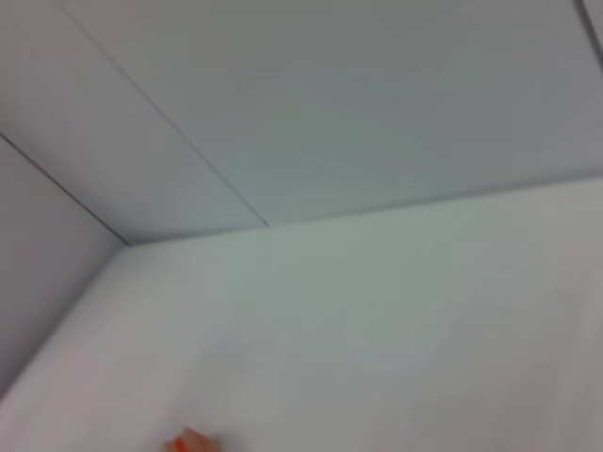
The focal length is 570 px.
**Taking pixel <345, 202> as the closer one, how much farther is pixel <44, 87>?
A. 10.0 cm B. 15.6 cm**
A

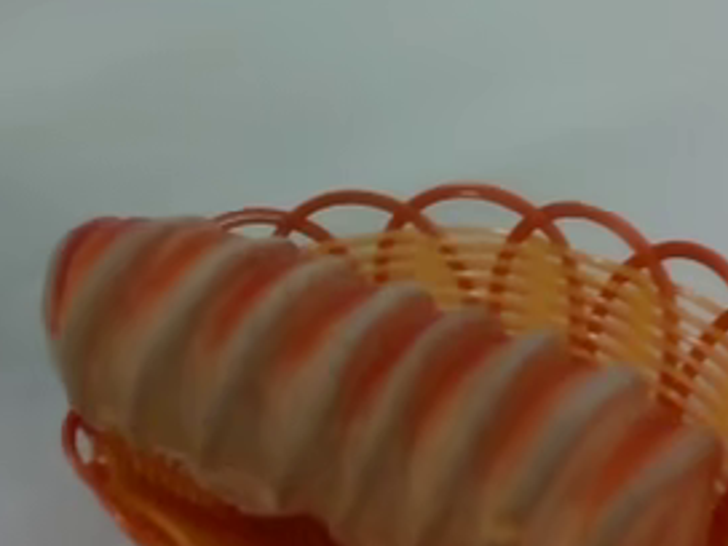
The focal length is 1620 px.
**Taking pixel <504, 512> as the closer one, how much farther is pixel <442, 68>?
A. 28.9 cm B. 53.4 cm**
A

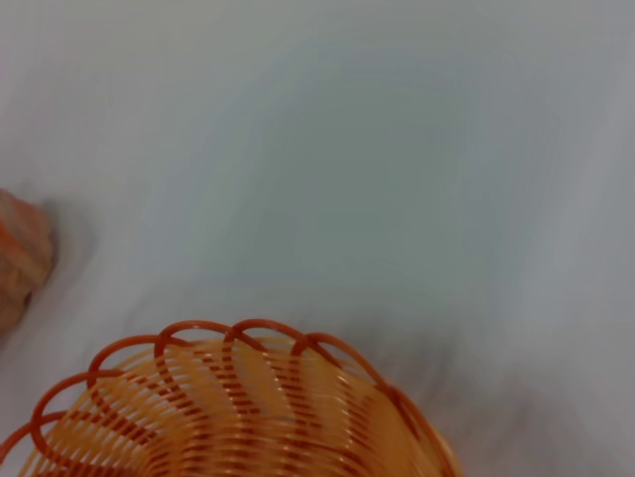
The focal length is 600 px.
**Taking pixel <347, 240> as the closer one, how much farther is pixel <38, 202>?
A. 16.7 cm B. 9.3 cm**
B

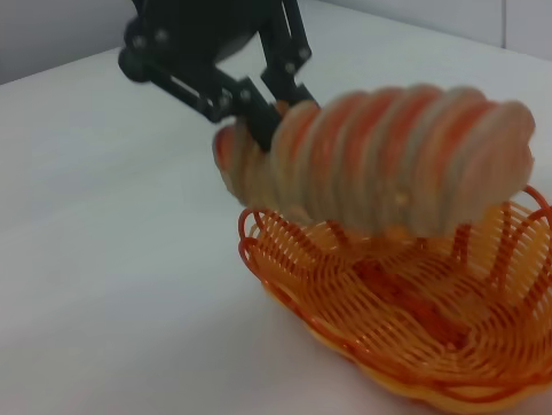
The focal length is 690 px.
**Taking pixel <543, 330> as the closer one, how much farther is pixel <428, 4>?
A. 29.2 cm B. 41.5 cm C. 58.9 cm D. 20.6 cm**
B

